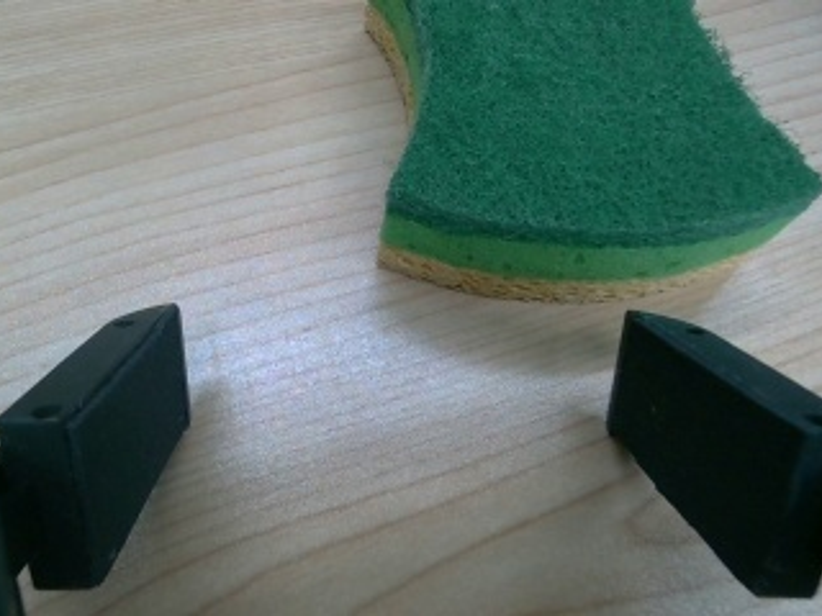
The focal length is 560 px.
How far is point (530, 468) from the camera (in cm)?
10.1
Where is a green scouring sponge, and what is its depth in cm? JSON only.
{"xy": [602, 173], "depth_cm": 9.7}
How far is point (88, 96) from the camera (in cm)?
14.3
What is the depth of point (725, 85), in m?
0.11
